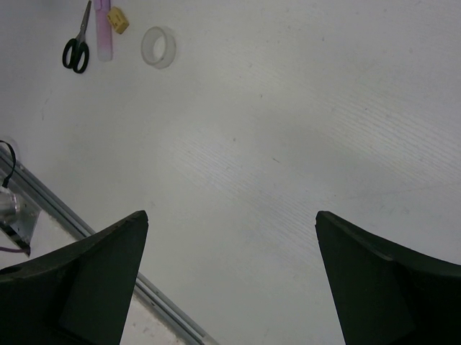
- gripper tip distance to the small yellow block: 418 mm
- sideways move to the tape roll: left 106 mm
- fingertip plane to the tape roll: 337 mm
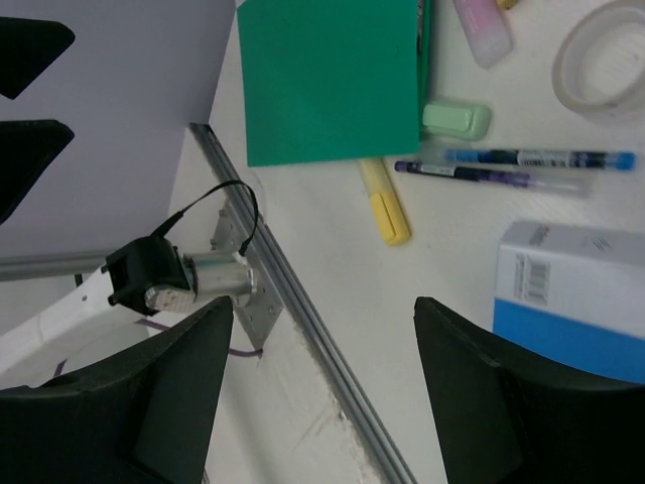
- gripper tip distance to the tape roll: 200 mm
- sideways move to the pen at pixel (514, 178): right 120 mm
- fingertip plane to the pen at pixel (514, 178): 112 mm
